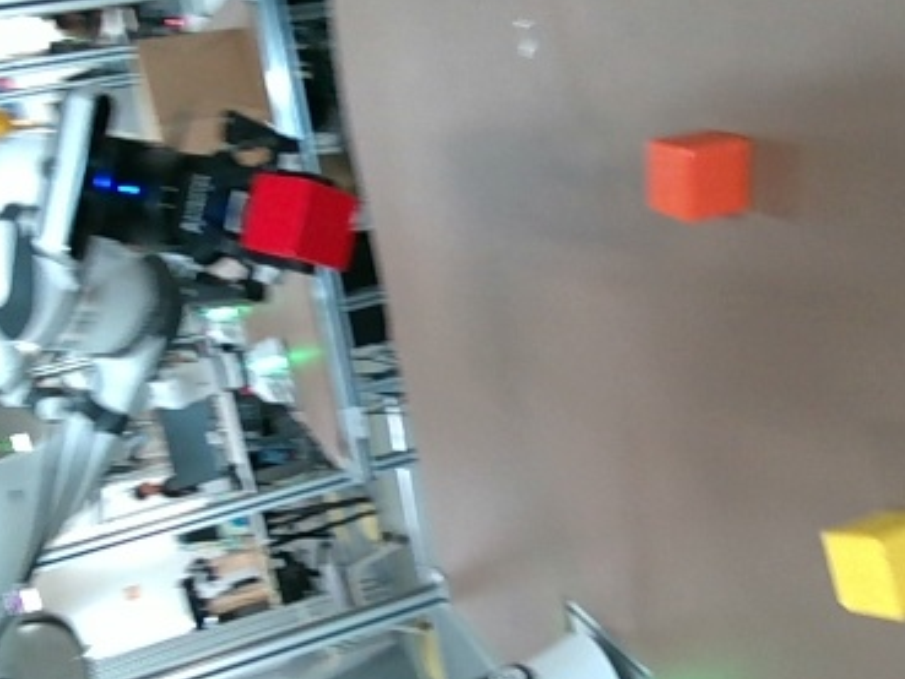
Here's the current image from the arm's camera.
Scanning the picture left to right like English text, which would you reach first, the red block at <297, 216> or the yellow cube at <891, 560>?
the red block
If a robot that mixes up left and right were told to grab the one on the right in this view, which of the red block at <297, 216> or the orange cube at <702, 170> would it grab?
the red block
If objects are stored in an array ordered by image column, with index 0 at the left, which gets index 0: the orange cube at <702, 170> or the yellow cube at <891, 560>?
the orange cube
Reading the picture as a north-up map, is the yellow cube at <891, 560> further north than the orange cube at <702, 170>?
no
